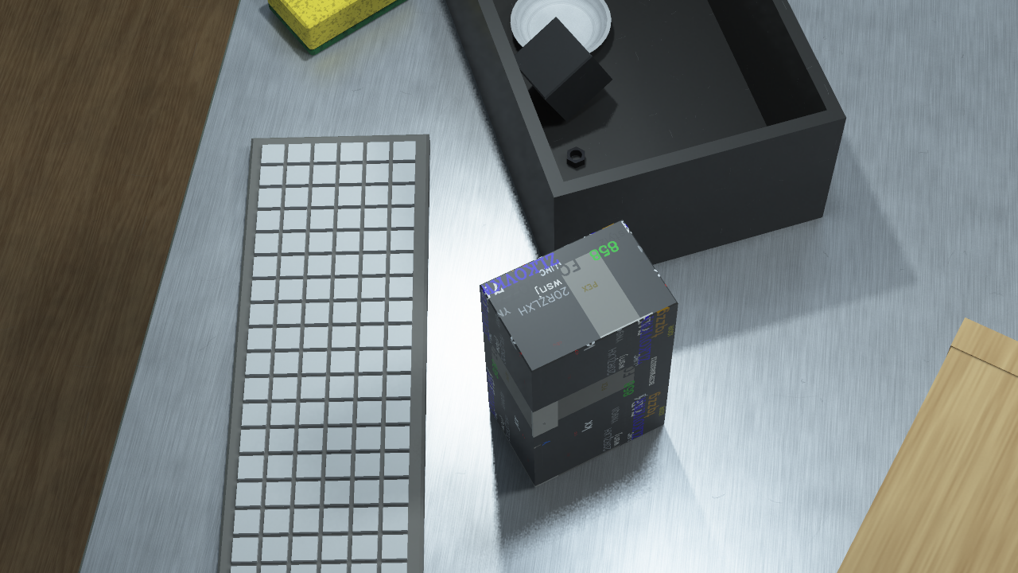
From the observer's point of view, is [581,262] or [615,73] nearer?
[581,262]

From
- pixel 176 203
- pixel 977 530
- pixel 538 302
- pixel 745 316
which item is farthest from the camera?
pixel 176 203

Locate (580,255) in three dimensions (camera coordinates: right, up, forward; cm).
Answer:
(4.2, 1.8, 103.5)

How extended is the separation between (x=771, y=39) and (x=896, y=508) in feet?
1.773

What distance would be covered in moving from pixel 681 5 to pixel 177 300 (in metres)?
0.443

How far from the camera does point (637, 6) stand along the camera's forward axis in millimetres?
1333

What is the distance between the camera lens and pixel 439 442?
115.5cm

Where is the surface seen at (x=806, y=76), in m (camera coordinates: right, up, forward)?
(0.198, 0.140, 1.159)

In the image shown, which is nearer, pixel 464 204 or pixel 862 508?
pixel 862 508

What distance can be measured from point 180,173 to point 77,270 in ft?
0.588

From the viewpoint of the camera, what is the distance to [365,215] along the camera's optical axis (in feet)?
4.026

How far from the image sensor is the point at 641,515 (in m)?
1.125

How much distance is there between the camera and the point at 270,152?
125.6cm

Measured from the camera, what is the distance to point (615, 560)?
43.70 inches

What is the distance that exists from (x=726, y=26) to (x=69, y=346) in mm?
1047

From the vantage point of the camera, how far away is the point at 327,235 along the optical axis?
4.001 feet

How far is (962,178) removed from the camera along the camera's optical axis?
49.21 inches
